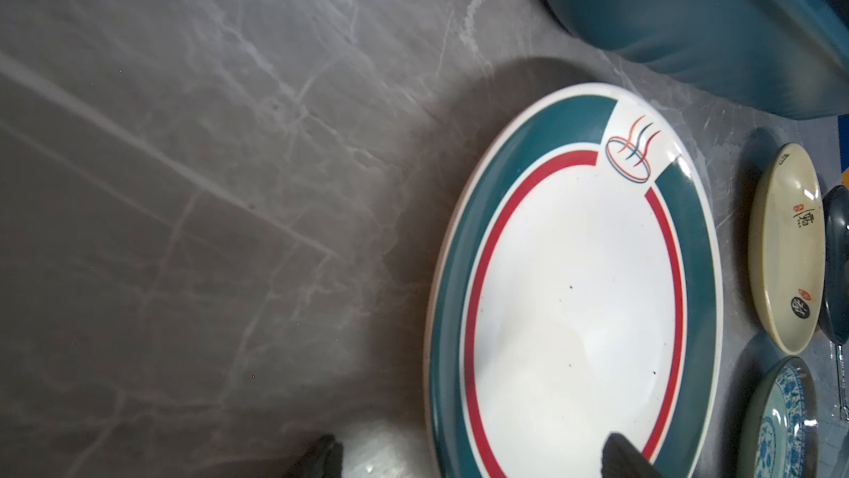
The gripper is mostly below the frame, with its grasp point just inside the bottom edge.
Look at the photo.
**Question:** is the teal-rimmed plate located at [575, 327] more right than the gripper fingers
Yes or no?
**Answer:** yes

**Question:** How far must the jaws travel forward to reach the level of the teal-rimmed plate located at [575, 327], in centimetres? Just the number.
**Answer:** 5.8

